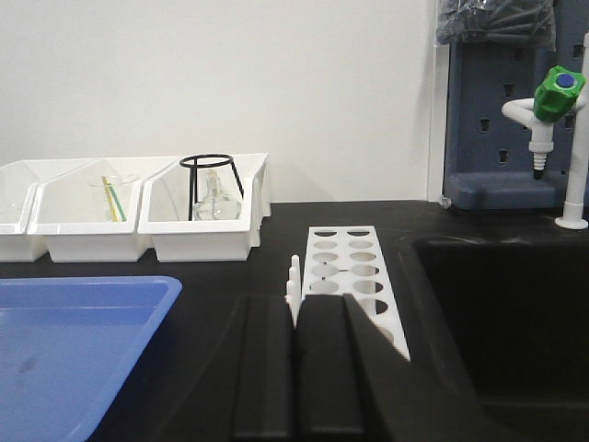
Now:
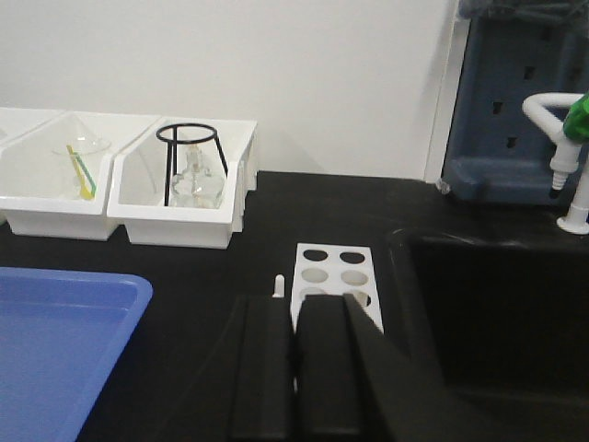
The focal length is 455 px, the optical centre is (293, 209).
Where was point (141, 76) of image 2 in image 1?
[163, 125]
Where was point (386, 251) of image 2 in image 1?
[394, 253]
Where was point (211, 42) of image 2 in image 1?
[224, 90]
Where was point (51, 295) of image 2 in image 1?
[90, 298]
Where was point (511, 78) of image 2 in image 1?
[493, 97]
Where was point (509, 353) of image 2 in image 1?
[528, 353]
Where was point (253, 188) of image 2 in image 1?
[268, 214]
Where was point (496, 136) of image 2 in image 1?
[488, 151]
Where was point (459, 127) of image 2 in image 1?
[453, 146]
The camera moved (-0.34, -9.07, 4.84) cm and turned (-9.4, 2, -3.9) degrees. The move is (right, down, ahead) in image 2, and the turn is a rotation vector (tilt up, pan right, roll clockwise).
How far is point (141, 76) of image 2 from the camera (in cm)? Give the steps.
Match in image 1: (163, 125)
Lens distortion: small
Without the rotation = (163, 125) rotated by (9.4, -2, 3.9) degrees = (148, 33)
Disparity in y = 33 - 76 = -43 px
Pixels from centre = 33 - 209 = -176 px
Depth = (focal length * move down - pixels from centre * move ahead) / disparity = (455 * (-9.07) - (-176) * 4.84) / (-43) = (-4126.85 - (-851.84)) / (-43) = -3275.01 / (-43) = 76.2 cm
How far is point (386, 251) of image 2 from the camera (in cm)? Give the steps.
Match in image 1: (394, 253)
Lens distortion: small
Without the rotation = (394, 253) rotated by (9.4, -2, 3.9) degrees = (376, 184)
Disparity in y = 184 - 251 = -67 px
Pixels from centre = 184 - 209 = -25 px
Depth = (focal length * move down - pixels from centre * move ahead) / disparity = (455 * (-9.07) - (-25) * 4.84) / (-67) = (-4126.85 - (-121)) / (-67) = -4005.85 / (-67) = 59.8 cm
